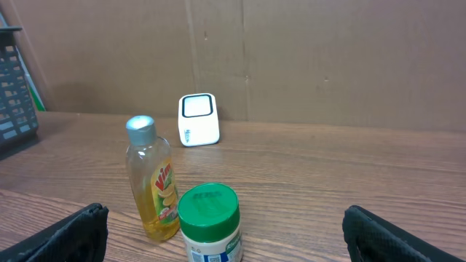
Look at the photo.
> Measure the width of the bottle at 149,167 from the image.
5.0 centimetres
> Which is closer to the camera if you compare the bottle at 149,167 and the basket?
the bottle
